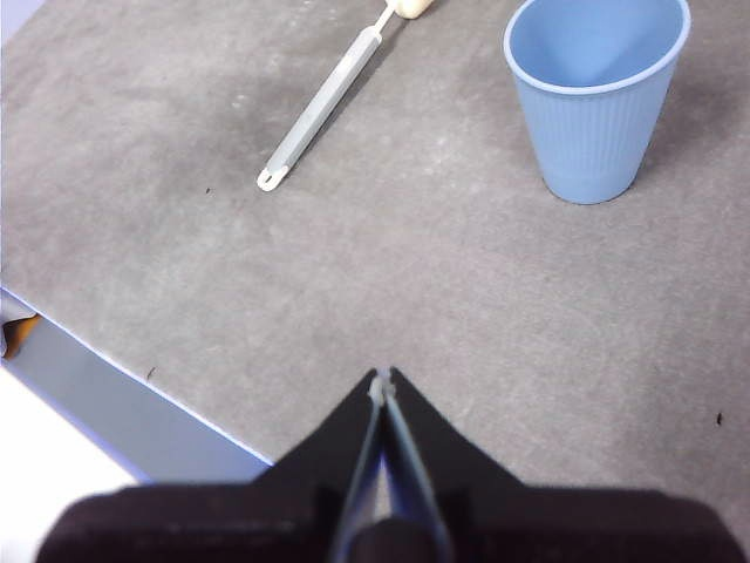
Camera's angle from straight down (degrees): 33°
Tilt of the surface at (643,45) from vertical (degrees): 10°
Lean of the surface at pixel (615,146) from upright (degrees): 5°
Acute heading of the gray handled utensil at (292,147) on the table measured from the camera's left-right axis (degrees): 52°
